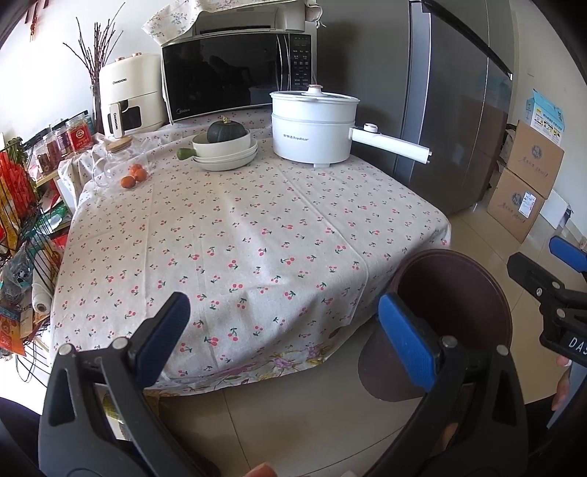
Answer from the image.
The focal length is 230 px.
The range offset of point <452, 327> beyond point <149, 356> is 30.0 centimeters.
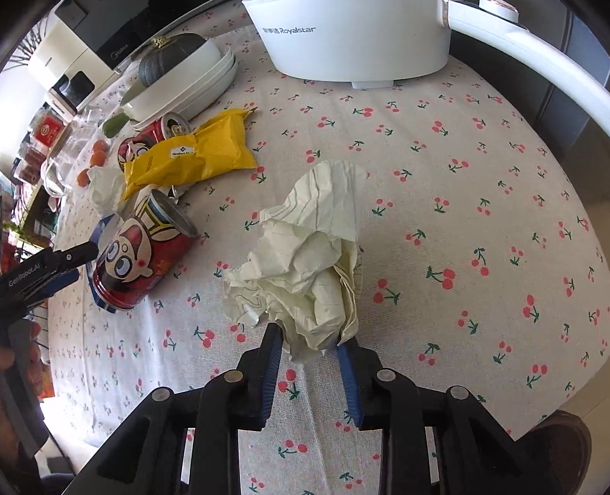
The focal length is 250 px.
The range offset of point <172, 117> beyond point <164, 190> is 2.8 centimeters.
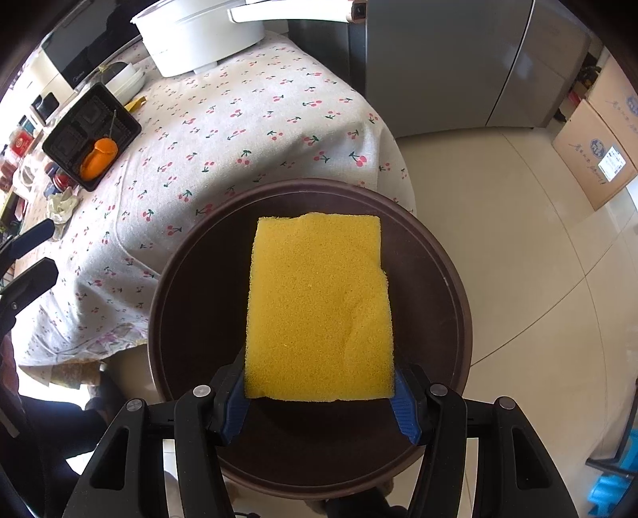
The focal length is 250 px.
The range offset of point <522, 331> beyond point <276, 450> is 23.2 centimeters.
